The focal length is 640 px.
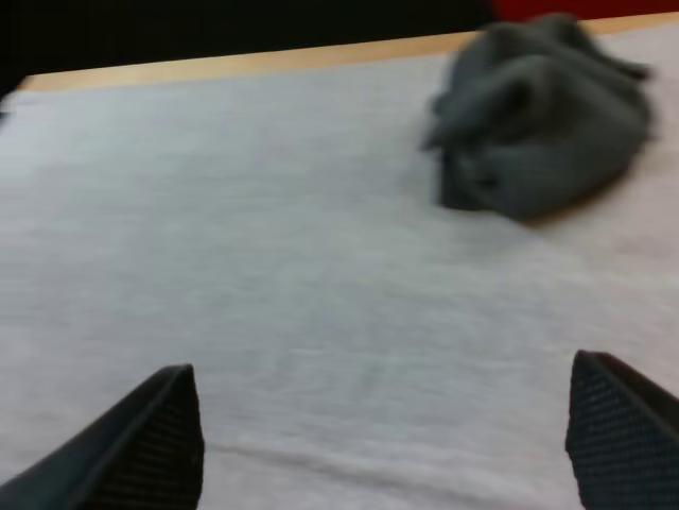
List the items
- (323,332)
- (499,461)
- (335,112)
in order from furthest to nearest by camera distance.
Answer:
(335,112), (323,332), (499,461)

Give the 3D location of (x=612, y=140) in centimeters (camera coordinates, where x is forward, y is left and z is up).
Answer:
(45.0, -18.3, 8.6)

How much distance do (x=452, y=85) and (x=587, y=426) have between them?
0.436 metres

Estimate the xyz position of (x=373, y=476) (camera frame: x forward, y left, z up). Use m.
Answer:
(0.409, -0.017, -0.133)

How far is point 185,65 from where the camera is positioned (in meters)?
0.798

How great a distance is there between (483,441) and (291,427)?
13.1 cm

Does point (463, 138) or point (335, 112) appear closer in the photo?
point (463, 138)

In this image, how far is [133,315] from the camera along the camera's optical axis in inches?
22.09

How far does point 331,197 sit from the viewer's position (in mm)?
580

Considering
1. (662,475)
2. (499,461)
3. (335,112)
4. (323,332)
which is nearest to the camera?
(662,475)

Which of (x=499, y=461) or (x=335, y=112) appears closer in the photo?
(x=499, y=461)

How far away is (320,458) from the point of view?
42.7 cm

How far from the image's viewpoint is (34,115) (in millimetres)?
841

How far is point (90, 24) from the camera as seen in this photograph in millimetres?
923

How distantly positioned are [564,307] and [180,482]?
384 mm

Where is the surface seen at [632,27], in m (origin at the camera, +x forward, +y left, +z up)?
(0.598, -0.262, 0.218)

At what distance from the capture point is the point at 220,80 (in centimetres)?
75.5

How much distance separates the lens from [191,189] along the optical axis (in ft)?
2.124

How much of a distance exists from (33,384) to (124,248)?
147 millimetres

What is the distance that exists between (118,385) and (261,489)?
16.3 cm

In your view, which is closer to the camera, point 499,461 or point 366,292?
point 499,461

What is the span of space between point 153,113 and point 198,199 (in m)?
0.184

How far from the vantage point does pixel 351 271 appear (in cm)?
51.9
